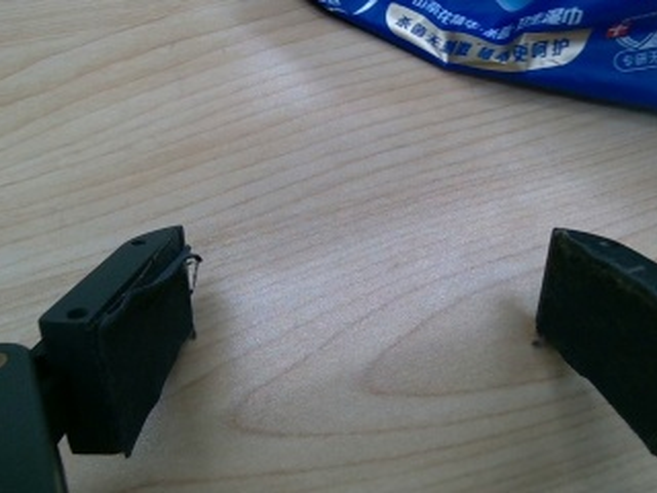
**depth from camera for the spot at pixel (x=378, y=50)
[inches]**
approx. 5.6in

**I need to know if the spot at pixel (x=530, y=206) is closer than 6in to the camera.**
yes

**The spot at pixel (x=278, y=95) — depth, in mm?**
approx. 132mm

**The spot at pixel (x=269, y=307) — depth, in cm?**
approx. 10.3cm

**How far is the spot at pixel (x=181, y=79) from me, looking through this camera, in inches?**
approx. 5.3in

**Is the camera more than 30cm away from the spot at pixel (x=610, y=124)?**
no

